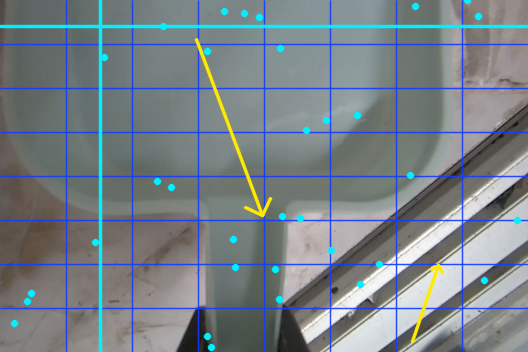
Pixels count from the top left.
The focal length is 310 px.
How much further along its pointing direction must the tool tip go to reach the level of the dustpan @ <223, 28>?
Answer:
48 mm
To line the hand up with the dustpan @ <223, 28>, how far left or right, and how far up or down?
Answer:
Left: 4 mm and up: 76 mm
